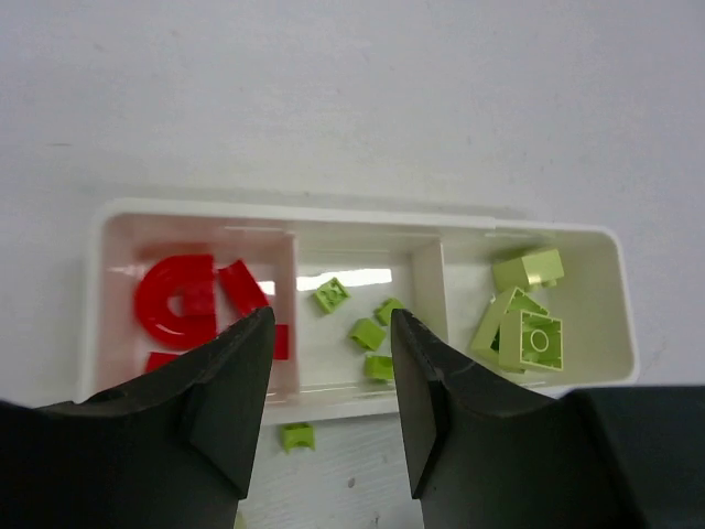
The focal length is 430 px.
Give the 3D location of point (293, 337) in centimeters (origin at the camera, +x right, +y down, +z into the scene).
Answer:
(-3.2, 3.4, 22.2)

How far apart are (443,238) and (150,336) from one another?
0.169 m

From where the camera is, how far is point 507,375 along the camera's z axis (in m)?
0.270

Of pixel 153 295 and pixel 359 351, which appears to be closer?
pixel 153 295

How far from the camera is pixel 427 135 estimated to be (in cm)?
31.4

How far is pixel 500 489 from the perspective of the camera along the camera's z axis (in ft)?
0.177

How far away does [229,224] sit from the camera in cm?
20.3

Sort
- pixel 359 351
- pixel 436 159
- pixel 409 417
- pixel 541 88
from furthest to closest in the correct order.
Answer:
pixel 541 88, pixel 436 159, pixel 359 351, pixel 409 417

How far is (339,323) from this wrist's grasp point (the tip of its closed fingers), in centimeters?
11.4

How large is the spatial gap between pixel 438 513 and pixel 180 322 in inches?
7.14

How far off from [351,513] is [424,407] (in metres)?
0.200

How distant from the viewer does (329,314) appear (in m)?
0.262

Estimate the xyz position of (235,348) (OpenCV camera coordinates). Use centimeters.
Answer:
(-2.9, 1.9, 10.3)

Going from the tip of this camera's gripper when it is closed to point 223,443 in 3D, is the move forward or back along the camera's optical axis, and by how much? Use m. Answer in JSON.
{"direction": "back", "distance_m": 0.059}

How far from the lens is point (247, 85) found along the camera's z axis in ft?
0.908

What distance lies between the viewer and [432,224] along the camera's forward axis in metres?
0.228

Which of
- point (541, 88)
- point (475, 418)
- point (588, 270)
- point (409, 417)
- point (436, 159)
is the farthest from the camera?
point (541, 88)

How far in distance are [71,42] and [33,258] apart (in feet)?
0.421

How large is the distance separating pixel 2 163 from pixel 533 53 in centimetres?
38.7

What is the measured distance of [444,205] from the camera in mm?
307

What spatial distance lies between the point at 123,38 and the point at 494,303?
28.7 centimetres

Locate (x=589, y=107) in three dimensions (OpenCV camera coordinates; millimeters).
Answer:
(205, -143, 373)

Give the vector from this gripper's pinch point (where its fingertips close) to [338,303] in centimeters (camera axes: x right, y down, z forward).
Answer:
(-0.4, 0.3, 10.3)

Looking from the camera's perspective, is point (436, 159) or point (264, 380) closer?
point (264, 380)

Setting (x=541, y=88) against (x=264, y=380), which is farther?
(x=541, y=88)

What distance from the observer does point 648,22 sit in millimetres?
420

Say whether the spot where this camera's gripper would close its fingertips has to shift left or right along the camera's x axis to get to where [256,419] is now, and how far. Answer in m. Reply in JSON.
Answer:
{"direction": "left", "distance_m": 0.022}
